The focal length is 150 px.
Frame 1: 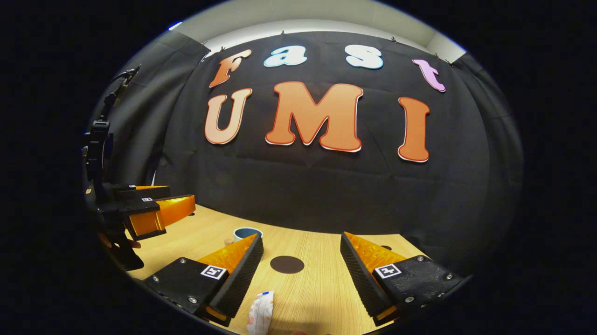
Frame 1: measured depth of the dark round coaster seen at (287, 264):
30.2 cm
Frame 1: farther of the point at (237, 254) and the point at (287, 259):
the point at (287, 259)
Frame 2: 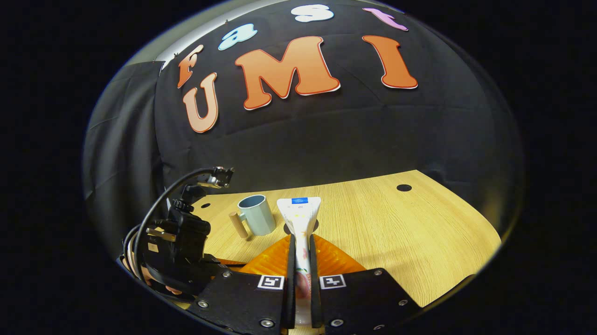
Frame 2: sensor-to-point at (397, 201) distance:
31.6 cm
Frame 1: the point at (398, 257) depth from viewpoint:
7.7 cm
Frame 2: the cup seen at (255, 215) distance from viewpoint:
29.3 cm
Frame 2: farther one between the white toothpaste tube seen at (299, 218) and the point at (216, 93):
the point at (216, 93)
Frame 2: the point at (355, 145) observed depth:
45.2 cm
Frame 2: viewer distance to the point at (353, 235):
25.3 cm
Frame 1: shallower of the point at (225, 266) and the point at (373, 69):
the point at (225, 266)
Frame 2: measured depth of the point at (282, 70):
38.0 cm
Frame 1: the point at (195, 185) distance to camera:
64.7 cm
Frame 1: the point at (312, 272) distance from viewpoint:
27.6 cm
